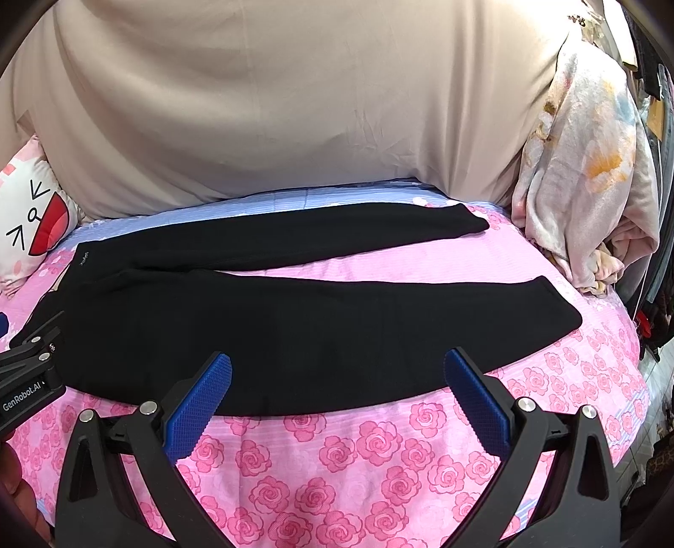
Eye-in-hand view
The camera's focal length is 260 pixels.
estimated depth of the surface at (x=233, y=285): 0.318 m
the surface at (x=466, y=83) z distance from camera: 0.398 m
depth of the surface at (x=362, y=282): 0.340 m
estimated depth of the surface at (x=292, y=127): 0.417 m
